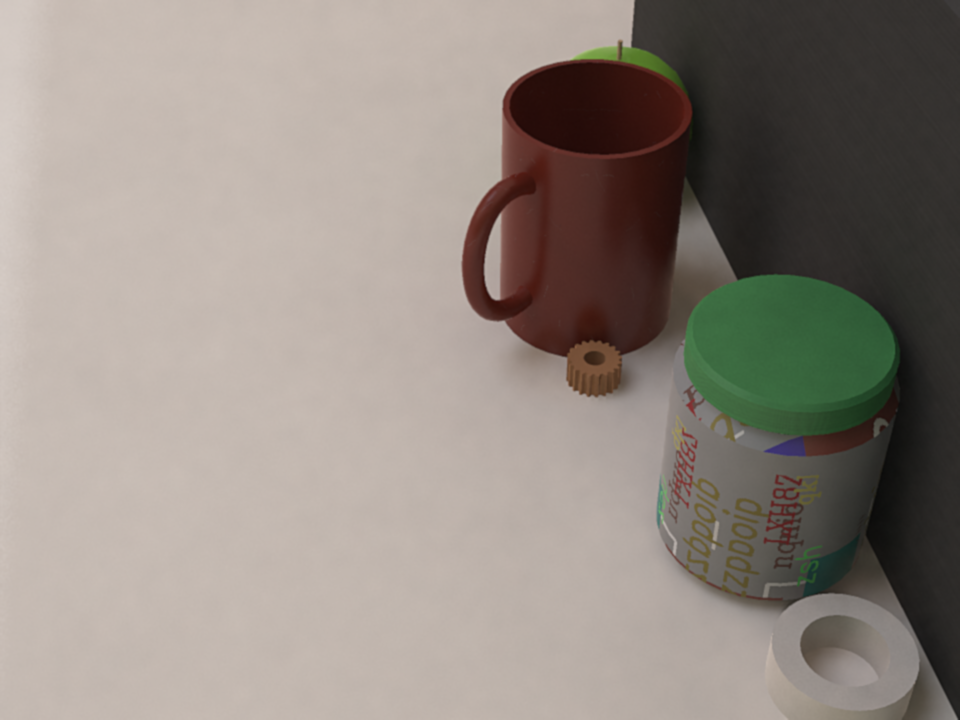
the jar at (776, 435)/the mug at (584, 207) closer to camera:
The jar
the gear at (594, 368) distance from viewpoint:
65.5 cm
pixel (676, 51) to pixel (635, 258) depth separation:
13.6 cm
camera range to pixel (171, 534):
59.7 cm
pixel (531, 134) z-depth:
67.9 cm
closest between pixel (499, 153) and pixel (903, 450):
Pixel (903, 450)
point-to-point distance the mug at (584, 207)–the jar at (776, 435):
15.4 cm
